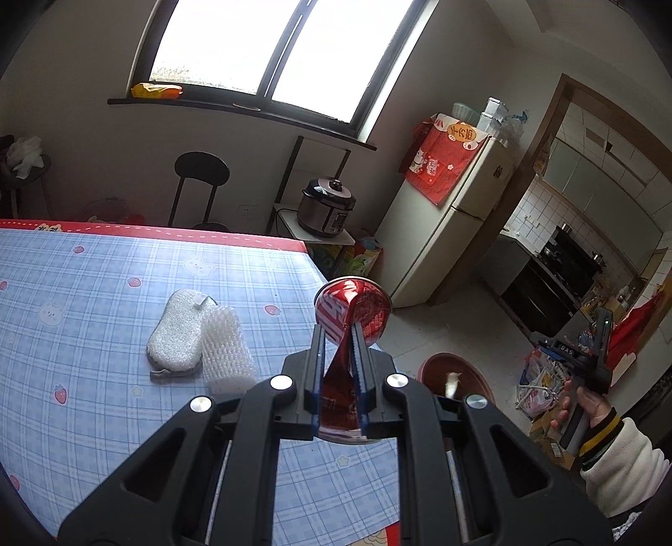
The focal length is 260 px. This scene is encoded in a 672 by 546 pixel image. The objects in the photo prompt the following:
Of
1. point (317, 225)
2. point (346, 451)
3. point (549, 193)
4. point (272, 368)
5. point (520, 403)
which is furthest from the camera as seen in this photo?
point (549, 193)

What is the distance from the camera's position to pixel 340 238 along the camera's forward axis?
146.2cm

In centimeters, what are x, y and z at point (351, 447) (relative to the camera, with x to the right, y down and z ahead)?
(2.1, 25.5, 30.8)

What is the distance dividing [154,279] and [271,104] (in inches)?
47.92

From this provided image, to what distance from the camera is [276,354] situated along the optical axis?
39.4cm

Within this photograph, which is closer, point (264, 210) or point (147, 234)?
point (147, 234)

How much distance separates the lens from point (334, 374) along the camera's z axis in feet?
0.362

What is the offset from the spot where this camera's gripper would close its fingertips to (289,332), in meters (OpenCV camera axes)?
(-0.082, 0.075, 0.307)

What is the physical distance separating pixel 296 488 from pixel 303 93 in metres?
1.660

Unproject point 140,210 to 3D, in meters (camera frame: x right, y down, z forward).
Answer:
(-1.047, -0.318, 1.068)

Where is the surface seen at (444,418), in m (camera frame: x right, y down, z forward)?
(0.032, 0.045, 0.064)

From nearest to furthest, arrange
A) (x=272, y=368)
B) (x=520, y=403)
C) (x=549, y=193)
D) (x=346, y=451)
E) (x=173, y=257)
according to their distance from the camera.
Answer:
1. (x=346, y=451)
2. (x=272, y=368)
3. (x=173, y=257)
4. (x=520, y=403)
5. (x=549, y=193)

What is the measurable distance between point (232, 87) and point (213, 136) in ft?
1.007

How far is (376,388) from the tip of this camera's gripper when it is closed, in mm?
58

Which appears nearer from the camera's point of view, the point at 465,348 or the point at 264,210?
the point at 264,210

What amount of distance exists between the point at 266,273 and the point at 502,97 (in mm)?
2233

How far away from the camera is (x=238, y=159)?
1210 mm

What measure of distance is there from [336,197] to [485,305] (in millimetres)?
2372

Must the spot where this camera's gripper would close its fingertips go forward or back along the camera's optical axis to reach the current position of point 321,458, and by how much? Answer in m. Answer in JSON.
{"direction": "forward", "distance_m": 0.152}

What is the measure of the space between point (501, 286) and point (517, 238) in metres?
0.661

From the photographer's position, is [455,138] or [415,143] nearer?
[455,138]

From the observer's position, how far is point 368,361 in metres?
0.089

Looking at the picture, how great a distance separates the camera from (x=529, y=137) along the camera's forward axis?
1.295 m

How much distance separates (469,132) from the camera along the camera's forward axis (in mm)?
1245

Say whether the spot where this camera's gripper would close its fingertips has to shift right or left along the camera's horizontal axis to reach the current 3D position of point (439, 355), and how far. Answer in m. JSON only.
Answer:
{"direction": "right", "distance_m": 0.256}

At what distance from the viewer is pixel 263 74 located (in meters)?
1.048

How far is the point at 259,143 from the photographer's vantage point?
1.203 metres
